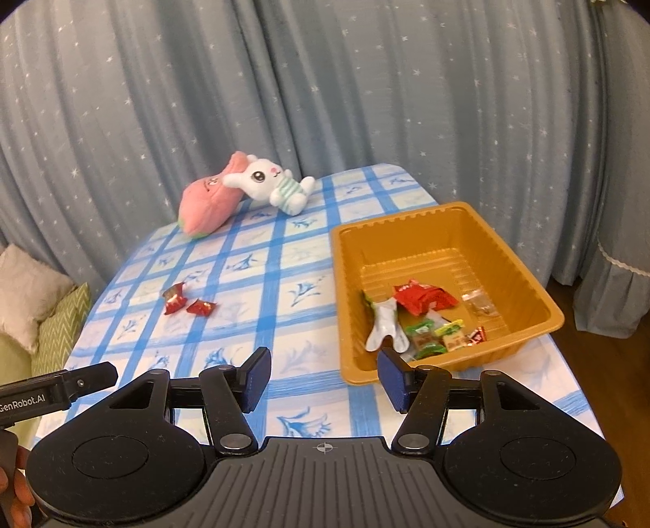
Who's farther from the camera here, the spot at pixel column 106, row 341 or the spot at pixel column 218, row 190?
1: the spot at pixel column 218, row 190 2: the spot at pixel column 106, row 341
1
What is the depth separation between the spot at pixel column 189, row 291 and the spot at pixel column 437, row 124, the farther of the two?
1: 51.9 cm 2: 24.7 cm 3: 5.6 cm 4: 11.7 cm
2
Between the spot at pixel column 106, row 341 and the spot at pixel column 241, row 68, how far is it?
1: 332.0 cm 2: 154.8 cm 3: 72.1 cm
3
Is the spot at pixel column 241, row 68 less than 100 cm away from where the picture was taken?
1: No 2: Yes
2
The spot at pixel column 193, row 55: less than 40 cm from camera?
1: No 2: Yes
1
